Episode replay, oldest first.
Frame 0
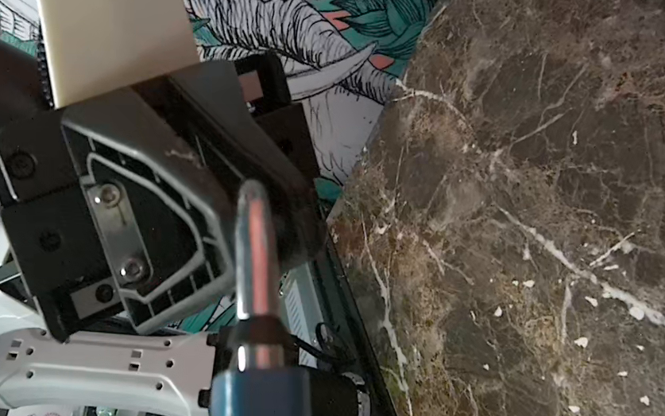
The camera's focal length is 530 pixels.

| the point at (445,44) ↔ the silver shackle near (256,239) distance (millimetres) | 526 |
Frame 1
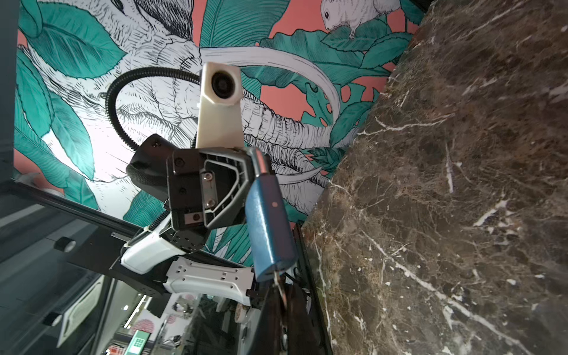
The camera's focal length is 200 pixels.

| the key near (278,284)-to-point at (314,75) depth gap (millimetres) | 516 |
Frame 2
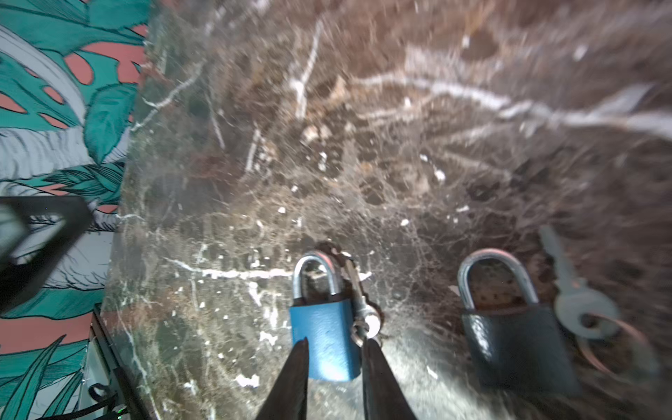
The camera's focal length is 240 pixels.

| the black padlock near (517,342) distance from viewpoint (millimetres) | 89 |
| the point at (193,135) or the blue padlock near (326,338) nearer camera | blue padlock near (326,338) |
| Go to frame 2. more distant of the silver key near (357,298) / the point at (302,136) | point at (302,136) |
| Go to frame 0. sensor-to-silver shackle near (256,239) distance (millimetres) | 85 |
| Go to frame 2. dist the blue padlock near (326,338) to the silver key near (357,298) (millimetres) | 28 |
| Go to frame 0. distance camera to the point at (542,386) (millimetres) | 353 |
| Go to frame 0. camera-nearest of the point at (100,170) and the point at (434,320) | point at (100,170) |
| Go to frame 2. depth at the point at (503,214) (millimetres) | 105 |
